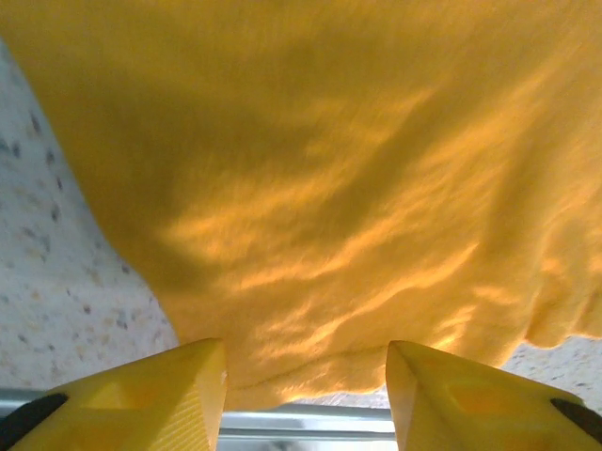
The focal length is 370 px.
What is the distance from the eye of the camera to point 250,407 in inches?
5.53

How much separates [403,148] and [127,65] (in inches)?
2.54

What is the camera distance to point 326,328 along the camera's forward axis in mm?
125

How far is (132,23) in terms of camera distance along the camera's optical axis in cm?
6.8

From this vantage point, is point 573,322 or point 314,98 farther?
point 573,322

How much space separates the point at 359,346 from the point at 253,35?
10.7cm

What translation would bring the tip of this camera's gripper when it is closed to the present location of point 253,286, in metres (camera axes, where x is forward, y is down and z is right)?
(0.015, -0.016, -0.015)

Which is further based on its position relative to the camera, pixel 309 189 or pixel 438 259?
pixel 438 259

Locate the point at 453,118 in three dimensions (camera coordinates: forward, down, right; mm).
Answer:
(90, -26, 38)

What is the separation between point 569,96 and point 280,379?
12.4 cm

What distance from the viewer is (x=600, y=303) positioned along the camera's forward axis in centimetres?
14.6

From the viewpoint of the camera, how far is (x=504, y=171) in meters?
0.102

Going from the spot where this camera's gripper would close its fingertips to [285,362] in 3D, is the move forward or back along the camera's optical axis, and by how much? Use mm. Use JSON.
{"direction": "forward", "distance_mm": 36}

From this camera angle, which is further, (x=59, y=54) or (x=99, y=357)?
(x=99, y=357)

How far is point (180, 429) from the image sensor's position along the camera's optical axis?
0.203ft

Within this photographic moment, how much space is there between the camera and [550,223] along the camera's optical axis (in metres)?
0.117

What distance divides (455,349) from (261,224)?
0.099 metres

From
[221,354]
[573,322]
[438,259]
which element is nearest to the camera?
[221,354]

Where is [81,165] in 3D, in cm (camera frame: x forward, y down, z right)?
(8.1, -1.3, -4.9)

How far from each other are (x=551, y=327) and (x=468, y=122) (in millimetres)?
103

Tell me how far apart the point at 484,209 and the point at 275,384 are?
94 mm

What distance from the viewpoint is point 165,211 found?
0.291 feet

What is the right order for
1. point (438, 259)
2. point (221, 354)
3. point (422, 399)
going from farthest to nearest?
point (438, 259) → point (221, 354) → point (422, 399)

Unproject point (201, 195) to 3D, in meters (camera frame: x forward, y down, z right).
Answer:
(0.088, -0.007, -0.024)

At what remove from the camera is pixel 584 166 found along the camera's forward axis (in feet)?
0.347

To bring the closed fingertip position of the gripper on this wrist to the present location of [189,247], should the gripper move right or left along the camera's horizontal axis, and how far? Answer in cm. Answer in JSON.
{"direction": "left", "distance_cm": 3.1}

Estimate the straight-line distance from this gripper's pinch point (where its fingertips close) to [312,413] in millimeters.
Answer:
81
